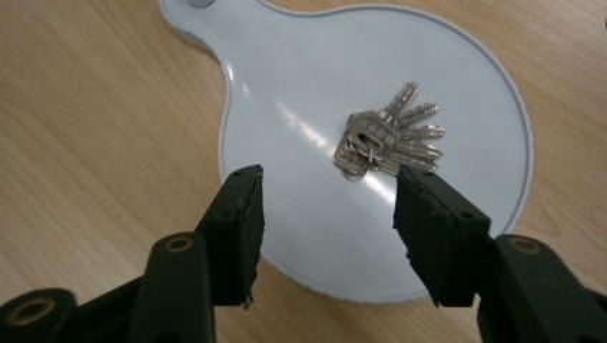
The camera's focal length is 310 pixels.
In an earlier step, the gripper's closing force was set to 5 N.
Checking: how far is the keys at x=387, y=140 from my camera right now? 16.9 cm
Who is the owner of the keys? The photo does not show who owns the keys, so this cannot be determined.
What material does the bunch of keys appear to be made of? The keys appear to be made of metal.
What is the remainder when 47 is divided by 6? The remainder is 5, since 6 times 7 is 42.
how far is it the keys at x=387, y=140 to the spot at pixel x=36, y=170 22.6 cm
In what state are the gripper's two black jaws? Open and apart.
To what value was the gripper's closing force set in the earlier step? The closing force was set to 5 N.
